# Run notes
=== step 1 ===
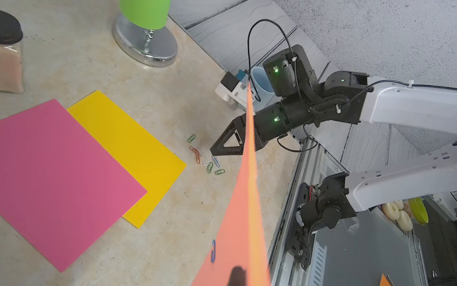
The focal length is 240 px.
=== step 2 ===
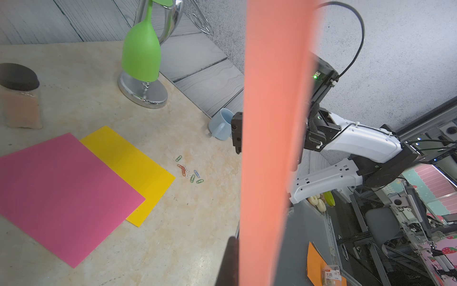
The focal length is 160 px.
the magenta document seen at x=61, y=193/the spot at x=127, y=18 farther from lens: The spot at x=127, y=18.
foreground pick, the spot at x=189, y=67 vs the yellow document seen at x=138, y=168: The yellow document seen at x=138, y=168.
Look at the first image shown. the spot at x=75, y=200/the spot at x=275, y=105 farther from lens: The spot at x=275, y=105.
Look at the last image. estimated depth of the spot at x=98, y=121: 15.4 inches.
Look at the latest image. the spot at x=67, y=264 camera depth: 9.8 inches.
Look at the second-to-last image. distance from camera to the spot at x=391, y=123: 13.9 inches.
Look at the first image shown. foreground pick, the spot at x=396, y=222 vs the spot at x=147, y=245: The spot at x=147, y=245.
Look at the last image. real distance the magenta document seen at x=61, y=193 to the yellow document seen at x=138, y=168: 5.3 inches.
